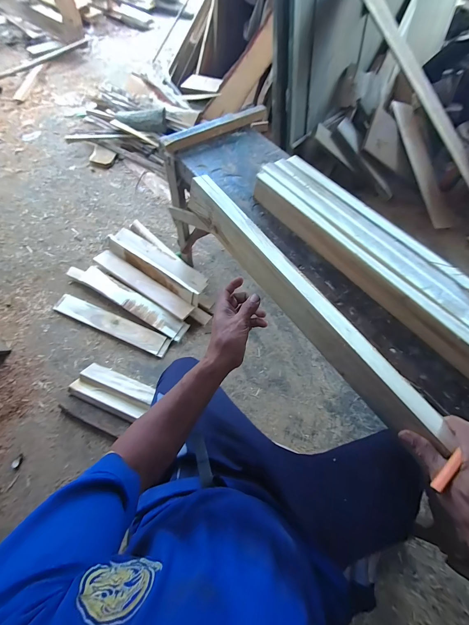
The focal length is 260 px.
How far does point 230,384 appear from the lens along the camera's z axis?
88.1 cm

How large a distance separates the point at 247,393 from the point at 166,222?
33.56 inches

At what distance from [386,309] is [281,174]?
0.36 meters

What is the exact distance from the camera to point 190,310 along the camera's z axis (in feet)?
3.08

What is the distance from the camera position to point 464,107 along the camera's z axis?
4.242 ft

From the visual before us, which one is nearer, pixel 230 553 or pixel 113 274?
pixel 230 553

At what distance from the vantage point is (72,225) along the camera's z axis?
3.848 feet

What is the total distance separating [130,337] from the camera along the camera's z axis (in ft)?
3.09

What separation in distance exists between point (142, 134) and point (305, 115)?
0.81m

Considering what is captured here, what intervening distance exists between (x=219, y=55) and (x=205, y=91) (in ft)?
0.61

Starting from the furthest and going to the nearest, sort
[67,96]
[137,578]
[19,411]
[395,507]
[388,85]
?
[67,96]
[388,85]
[19,411]
[395,507]
[137,578]

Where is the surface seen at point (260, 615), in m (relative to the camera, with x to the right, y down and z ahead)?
(0.025, 0.285, 0.245)

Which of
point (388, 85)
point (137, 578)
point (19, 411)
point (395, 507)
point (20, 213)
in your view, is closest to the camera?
point (137, 578)

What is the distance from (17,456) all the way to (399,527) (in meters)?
0.99

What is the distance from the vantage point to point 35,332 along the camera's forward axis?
957mm

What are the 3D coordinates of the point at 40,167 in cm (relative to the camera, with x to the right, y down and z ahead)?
(-99.0, -74.2, 133.0)

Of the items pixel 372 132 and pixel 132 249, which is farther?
pixel 372 132

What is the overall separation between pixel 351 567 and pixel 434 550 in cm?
49.3

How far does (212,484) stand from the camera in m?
0.47

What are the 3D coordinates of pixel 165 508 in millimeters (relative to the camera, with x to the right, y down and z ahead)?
(-119, 336, 446)

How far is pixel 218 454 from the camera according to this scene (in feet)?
1.79

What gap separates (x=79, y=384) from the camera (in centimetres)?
81.4

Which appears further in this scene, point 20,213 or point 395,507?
point 20,213
